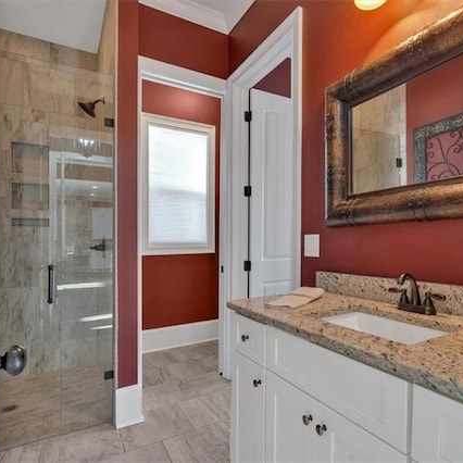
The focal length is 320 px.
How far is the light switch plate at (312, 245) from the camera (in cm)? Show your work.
Opposite edges: (312, 233), (312, 257)
Real size ≈ 13.6 cm
Size in the image = 257 - 233 = 24 px
Distance = focal length * real size / size in the image = 320 * 13.6 / 24 = 181.3 cm
